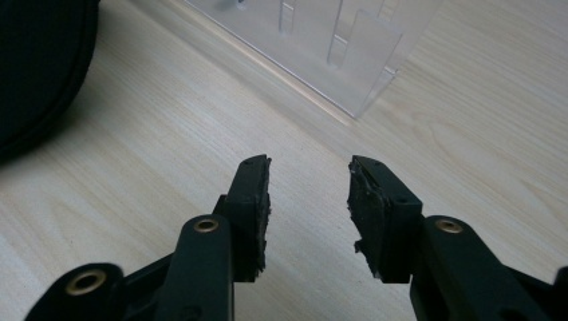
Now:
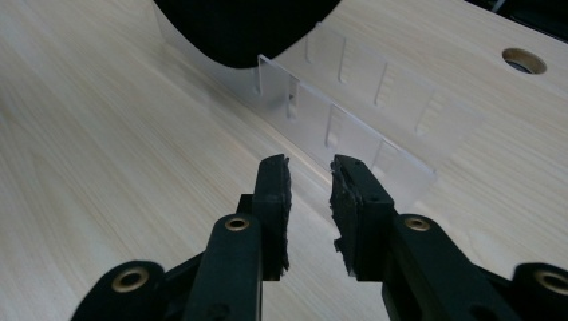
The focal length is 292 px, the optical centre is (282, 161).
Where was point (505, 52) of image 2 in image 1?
out of view
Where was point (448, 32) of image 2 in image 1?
out of view
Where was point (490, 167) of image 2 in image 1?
[450, 70]
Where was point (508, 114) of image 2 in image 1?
[465, 25]
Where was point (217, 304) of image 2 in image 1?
on the gripper
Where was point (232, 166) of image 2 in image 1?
[174, 65]
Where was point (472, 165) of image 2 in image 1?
[432, 67]
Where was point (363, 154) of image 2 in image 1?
[321, 29]
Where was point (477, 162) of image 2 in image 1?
[437, 65]
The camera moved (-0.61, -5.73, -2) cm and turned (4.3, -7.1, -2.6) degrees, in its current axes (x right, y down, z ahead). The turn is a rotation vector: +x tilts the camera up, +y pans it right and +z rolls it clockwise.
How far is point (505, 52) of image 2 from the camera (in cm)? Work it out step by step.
Match in image 1: out of view, so can't triangulate
Depth ~ 35.2 cm
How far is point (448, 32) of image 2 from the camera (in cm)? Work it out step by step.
Match in image 1: out of view, so can't triangulate
Depth ~ 36.8 cm
